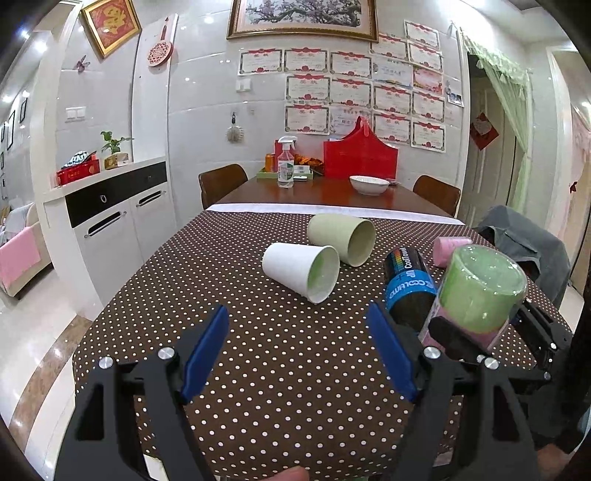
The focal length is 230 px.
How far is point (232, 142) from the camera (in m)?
1.306
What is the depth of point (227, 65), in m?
1.063
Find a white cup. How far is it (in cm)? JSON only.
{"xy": [299, 266], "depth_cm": 26.6}
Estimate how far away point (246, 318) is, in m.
0.257
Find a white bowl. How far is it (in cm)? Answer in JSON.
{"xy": [369, 183], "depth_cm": 81.7}
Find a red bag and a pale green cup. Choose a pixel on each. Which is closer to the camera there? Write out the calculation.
Red bag: pixel (360, 155), depth ≈ 113.1 cm
Pale green cup: pixel (342, 237), depth ≈ 34.0 cm
Compare the depths: 34.0 < 113.1
Closer: pale green cup
